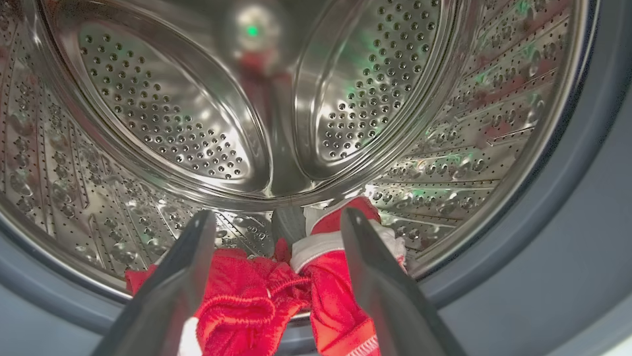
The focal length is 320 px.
Measure how far the steel drum seen at (264, 101) and pixel (565, 192) are from each other. Report lengths in cm. A rough figure will do. 35 cm
Measure how far the clothes seen at (245, 325) and pixel (390, 65) are from each other. Report lengths in cm. A rough figure will do. 34 cm
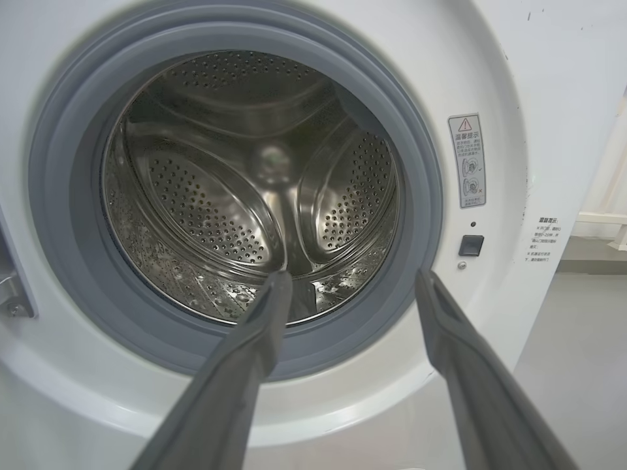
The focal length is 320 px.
Measure how far pixel (344, 405) and pixel (249, 19) are from each other. Report lengths in cm. A rough figure will do. 39 cm
Measure how far pixel (282, 123) and pixel (291, 119) are from each other. Report lengths in cm. A rough figure will do. 2 cm
